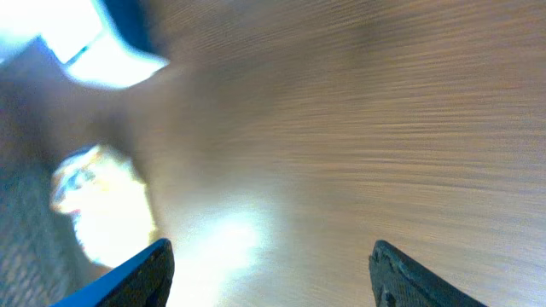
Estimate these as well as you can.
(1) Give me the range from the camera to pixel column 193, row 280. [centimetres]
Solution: approx. 38.2 centimeters
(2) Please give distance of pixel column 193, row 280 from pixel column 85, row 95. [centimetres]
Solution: approx. 39.4 centimeters
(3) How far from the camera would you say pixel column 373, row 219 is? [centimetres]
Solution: approx. 19.8 centimeters
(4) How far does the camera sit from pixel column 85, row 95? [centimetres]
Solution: approx. 51.2 centimeters
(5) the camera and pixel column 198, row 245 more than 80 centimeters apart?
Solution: nope
